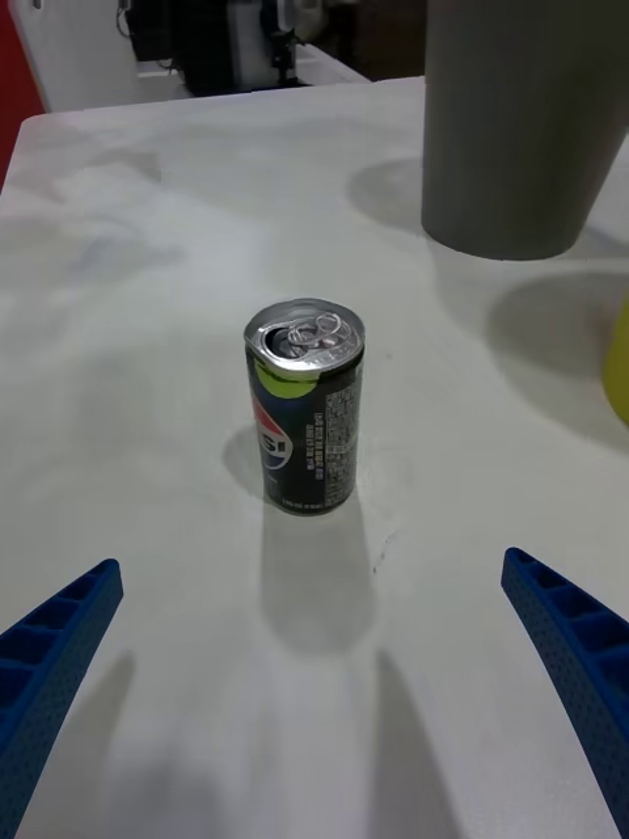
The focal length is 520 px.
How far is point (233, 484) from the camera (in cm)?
28.8
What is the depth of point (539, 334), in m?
0.386
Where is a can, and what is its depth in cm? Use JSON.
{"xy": [304, 374], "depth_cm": 20.4}
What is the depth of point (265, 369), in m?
0.209
